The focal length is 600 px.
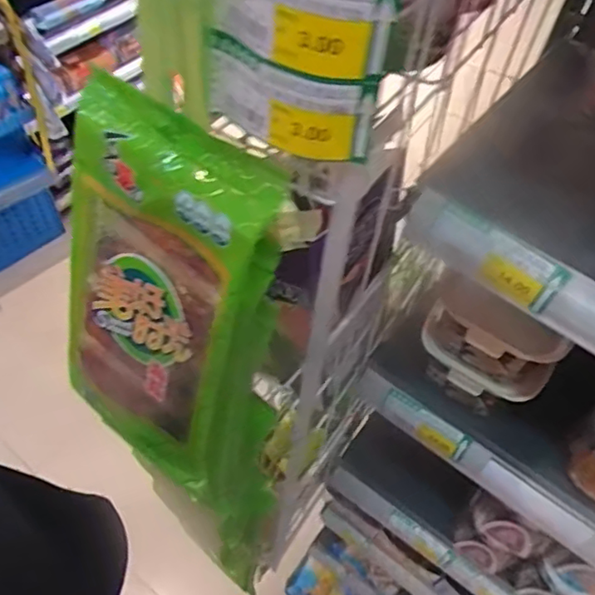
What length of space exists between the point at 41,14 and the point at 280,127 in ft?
5.594

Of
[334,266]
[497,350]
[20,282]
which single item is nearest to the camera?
[334,266]

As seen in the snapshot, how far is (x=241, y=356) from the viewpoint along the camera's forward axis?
367 millimetres

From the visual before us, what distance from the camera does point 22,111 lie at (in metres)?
1.488

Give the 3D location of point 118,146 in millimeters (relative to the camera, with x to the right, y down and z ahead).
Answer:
(-96, -81, 320)

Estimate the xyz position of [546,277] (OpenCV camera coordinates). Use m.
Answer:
(0.157, -0.013, 0.374)

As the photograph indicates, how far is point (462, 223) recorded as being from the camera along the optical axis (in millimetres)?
391

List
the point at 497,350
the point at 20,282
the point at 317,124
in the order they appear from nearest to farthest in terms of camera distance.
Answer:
the point at 317,124, the point at 497,350, the point at 20,282

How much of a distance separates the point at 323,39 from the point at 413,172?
0.620ft

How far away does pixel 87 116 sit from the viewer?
327 mm

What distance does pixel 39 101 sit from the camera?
142.6cm

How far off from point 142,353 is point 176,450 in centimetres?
7.3

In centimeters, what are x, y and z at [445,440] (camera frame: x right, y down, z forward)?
(14.2, 13.7, 57.0)

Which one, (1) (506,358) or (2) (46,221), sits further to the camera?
(2) (46,221)

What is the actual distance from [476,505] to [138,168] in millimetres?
561

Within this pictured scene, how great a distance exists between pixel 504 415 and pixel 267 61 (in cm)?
43.2

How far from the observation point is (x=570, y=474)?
52.4 centimetres

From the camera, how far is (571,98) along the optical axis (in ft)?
1.535

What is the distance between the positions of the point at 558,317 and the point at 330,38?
0.243 meters

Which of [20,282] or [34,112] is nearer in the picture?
[34,112]

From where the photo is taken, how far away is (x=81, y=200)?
355mm

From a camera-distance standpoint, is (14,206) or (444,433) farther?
(14,206)

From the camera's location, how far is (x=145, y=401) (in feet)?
1.302
